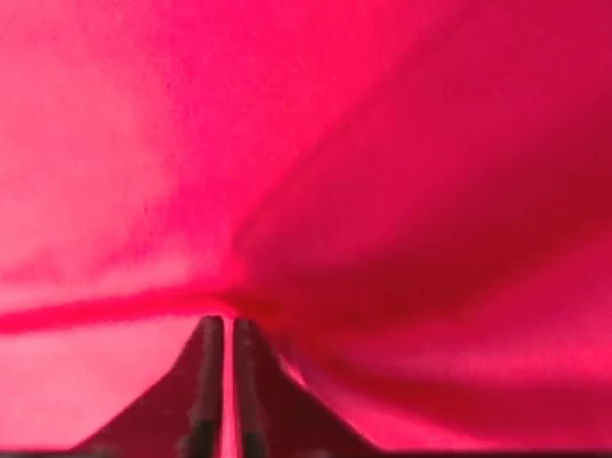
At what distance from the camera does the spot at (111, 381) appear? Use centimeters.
19.5 centimeters
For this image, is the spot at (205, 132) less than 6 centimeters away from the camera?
No
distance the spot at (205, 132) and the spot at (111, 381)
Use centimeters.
9.6 centimeters
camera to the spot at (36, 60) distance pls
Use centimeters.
14.1 centimeters
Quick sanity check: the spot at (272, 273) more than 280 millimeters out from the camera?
No
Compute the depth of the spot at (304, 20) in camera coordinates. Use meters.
0.112 meters
